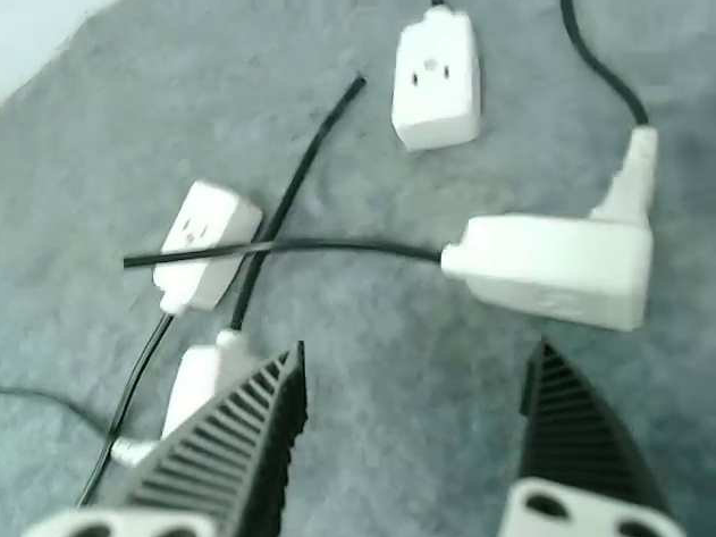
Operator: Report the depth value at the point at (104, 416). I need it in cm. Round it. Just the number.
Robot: 22
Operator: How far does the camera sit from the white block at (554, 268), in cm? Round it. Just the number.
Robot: 13
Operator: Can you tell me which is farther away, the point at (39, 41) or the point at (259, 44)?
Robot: point at (39, 41)
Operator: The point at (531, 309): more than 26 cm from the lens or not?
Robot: nope
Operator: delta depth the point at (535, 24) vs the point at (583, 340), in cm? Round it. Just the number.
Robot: 5
